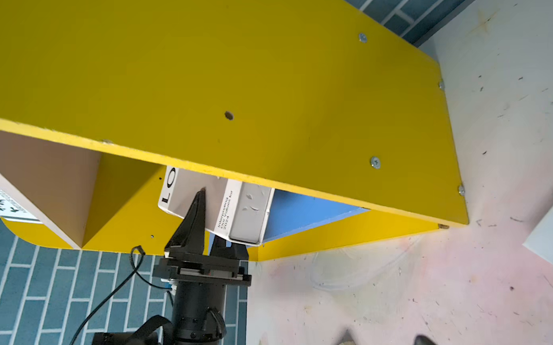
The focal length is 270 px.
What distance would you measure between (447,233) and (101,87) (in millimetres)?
347

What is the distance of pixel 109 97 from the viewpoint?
0.494 ft

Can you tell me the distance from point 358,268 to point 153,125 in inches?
14.04

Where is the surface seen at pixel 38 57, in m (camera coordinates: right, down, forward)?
(-0.120, -0.053, 0.140)

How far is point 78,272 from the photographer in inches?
24.21

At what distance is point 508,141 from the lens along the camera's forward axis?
10.89 inches

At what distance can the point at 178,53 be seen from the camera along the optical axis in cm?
18.0

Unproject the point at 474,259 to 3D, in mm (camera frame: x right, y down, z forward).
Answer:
(206, 85, 276)

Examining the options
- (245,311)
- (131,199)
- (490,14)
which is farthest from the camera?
(245,311)

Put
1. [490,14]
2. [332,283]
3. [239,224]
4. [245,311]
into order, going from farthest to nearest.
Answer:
[245,311] > [332,283] > [490,14] > [239,224]

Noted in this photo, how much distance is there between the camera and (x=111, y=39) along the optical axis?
0.162m

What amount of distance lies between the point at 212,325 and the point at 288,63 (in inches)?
9.53

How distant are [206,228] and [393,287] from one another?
25.3cm

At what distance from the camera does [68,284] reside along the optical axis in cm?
59.8

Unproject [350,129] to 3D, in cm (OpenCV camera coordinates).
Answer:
(6.5, -3.4, 23.9)

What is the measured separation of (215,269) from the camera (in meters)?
0.274

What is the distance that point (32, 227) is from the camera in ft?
1.612

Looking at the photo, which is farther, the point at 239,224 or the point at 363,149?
the point at 239,224

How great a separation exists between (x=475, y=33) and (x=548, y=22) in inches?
2.62

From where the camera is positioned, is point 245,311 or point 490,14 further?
point 245,311

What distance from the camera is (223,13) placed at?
0.688 ft

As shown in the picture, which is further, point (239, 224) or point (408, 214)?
point (239, 224)

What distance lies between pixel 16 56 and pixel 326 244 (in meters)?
0.430
